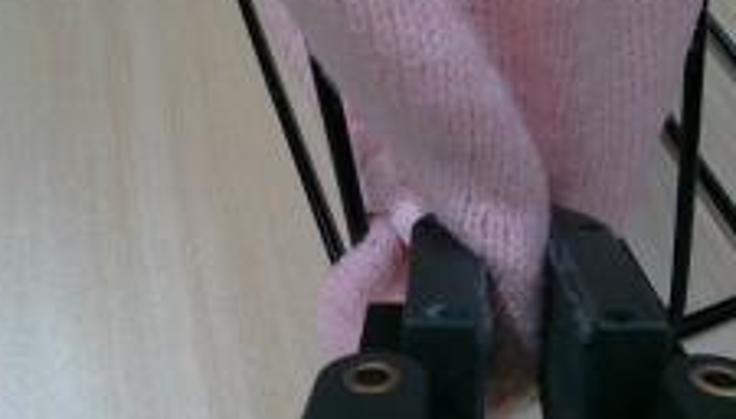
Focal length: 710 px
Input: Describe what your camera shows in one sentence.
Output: Your black gripper is holding a piece of pink knitted fabric beside thin black bars, above a light wood-grain surface.
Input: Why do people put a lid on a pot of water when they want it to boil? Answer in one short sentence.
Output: The lid keeps heat in, so the water boils sooner.
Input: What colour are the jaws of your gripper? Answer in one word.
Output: Black
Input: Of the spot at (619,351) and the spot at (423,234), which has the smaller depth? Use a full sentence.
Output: Between the spot at (619,351) and the spot at (423,234), the one that comes first in depth is the spot at (619,351).
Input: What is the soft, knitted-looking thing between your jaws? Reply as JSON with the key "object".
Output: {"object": "pink knitted fabric"}
